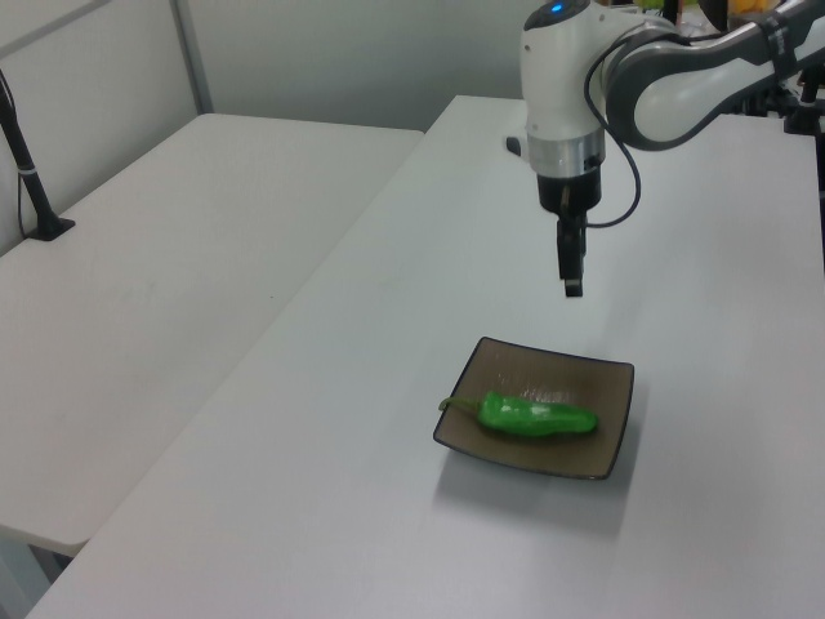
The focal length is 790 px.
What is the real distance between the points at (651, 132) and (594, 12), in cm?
14.7
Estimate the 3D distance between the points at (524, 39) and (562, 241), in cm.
23.3
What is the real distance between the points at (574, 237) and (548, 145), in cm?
11.5
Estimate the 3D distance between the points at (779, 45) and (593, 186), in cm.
25.0
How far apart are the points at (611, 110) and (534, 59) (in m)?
0.11
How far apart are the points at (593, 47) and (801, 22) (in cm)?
19.5
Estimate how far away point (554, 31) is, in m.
0.80
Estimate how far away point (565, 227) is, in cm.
94.8
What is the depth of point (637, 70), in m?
0.75
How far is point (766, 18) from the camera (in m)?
0.74
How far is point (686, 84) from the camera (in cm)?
74.3
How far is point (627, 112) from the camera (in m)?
0.77
